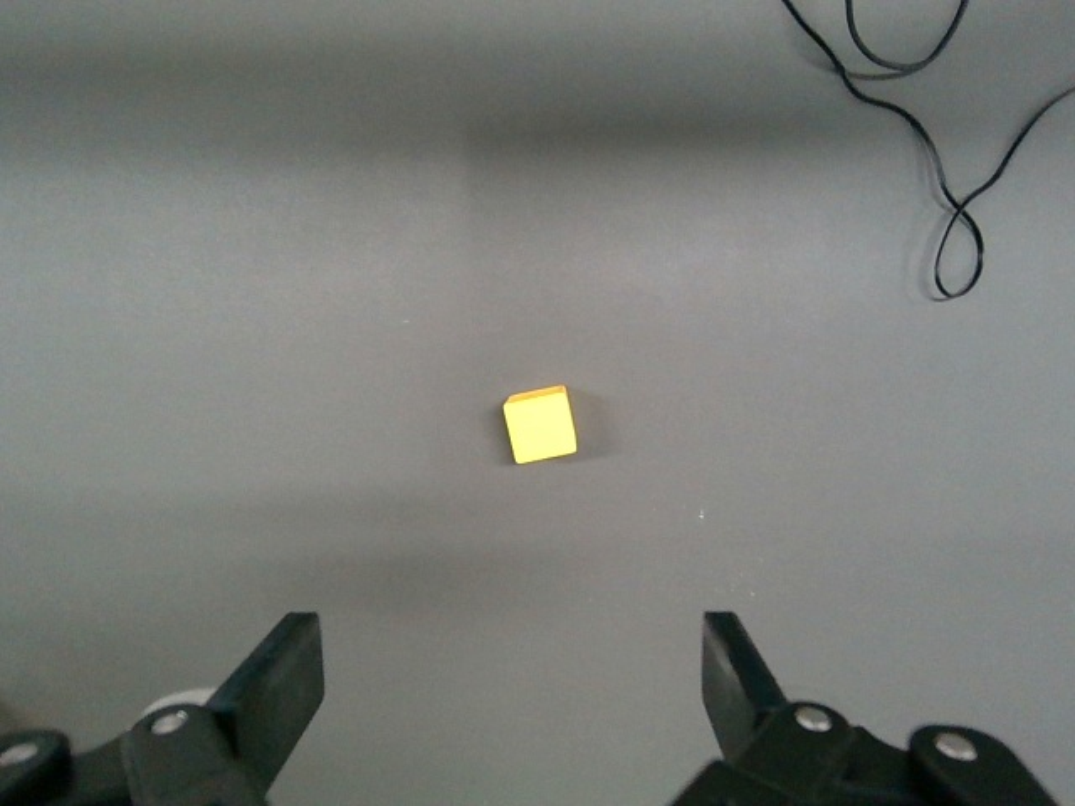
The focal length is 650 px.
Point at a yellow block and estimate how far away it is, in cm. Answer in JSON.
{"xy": [540, 415], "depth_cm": 52.1}
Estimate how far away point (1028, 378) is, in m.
0.55
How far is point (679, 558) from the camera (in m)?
0.58
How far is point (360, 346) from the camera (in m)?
0.57
